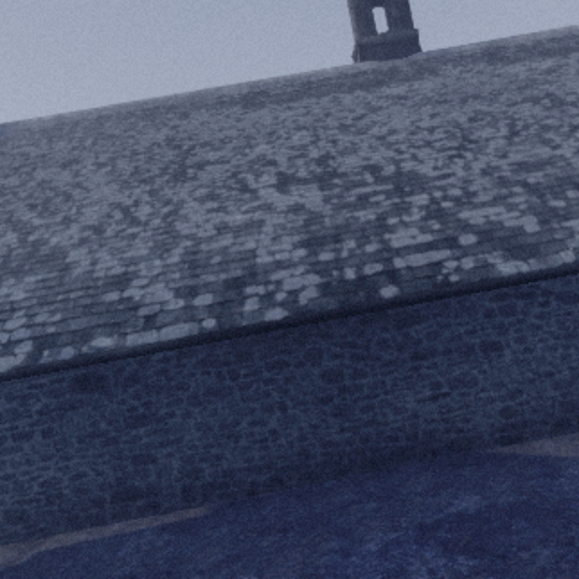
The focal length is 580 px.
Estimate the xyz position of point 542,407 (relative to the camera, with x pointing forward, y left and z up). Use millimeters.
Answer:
(10170, -4462, -2012)

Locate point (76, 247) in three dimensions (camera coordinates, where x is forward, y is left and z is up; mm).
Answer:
(12333, 4409, 962)

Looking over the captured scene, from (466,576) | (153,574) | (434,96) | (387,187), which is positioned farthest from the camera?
(434,96)

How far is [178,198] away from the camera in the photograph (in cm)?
1295

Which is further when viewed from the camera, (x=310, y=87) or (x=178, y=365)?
(x=310, y=87)

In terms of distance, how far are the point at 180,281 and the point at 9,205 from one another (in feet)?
17.9

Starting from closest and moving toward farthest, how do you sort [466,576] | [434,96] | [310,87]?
[466,576]
[434,96]
[310,87]

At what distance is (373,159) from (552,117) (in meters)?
4.54

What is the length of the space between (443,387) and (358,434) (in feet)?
5.52

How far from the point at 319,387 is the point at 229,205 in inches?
177

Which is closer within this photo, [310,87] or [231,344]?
[231,344]

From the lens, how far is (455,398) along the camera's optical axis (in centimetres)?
1023

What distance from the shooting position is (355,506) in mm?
9290

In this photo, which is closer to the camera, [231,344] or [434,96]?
[231,344]

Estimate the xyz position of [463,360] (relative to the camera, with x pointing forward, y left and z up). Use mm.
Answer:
(10171, -3078, -1195)

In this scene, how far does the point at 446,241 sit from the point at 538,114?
5.27m

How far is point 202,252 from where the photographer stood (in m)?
11.6

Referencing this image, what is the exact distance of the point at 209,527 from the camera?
9.67 meters

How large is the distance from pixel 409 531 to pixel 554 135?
9191mm

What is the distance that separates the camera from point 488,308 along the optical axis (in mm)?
10082

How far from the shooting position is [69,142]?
15611mm

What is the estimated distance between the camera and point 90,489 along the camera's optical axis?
10638 mm

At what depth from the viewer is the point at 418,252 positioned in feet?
34.8
